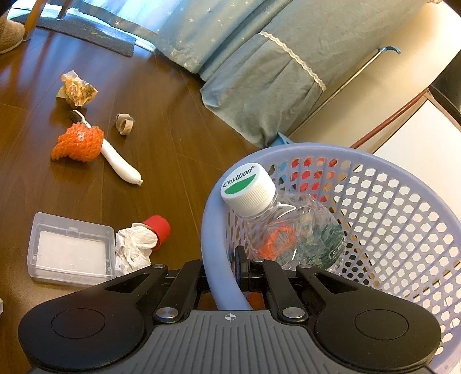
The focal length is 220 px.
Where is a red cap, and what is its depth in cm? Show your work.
Position in the image: (157, 223)
Opposite edges: (152, 215), (163, 242)
Size in the image = √((163 − 152)² + (242 − 215)²) = 29 px
Real size ≈ 3.4 cm
Depth = focal length × real size / size in the image = 220 × 3.4 / 29 = 25.8 cm
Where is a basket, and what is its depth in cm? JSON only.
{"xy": [383, 213], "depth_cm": 20.9}
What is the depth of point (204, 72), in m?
0.811
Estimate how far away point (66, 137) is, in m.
0.203
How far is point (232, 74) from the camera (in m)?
0.679
